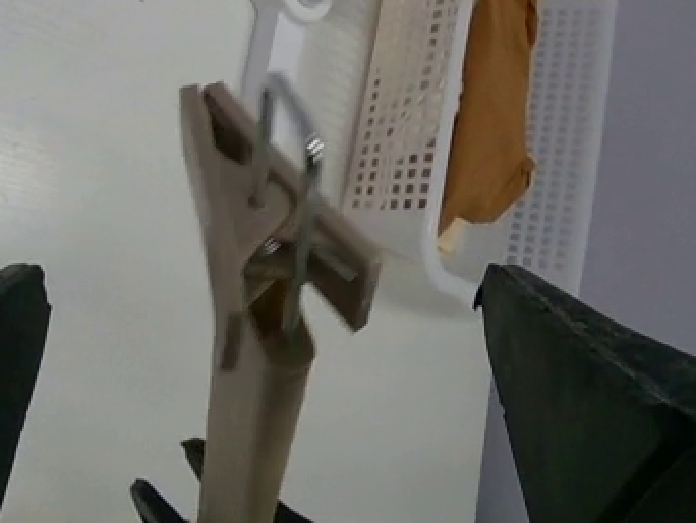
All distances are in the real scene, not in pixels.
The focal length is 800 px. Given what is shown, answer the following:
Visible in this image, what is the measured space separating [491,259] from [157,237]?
0.37 meters

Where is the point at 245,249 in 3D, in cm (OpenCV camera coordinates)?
(-1.8, -0.2, 13.5)

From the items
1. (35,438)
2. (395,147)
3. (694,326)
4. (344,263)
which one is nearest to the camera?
(344,263)

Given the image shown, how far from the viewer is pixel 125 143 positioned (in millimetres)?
435

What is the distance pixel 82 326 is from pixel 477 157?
33.7 cm

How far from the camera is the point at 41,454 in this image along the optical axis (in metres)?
0.41

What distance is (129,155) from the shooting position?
439mm

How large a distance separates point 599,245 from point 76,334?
0.58 meters

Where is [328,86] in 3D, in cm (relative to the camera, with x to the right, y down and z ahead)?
(-1.5, -12.8, 57.4)

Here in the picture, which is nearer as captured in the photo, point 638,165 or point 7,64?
point 7,64

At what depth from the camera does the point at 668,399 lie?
0.09 meters

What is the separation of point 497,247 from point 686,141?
22.4 cm

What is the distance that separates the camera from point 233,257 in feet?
0.45

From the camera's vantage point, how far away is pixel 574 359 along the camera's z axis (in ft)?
0.35

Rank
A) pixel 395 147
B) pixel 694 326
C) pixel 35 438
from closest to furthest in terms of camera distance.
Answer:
1. pixel 35 438
2. pixel 395 147
3. pixel 694 326

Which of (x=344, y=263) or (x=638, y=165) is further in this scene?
(x=638, y=165)

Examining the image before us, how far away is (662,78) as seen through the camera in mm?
808

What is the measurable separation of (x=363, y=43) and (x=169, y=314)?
263 mm

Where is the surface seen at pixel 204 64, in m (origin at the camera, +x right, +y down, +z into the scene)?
(-0.088, -0.121, 0.477)

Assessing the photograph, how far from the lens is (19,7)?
375 mm

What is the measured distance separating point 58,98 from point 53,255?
0.08 metres

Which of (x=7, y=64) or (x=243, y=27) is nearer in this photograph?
(x=7, y=64)

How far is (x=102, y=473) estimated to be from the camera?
448 mm
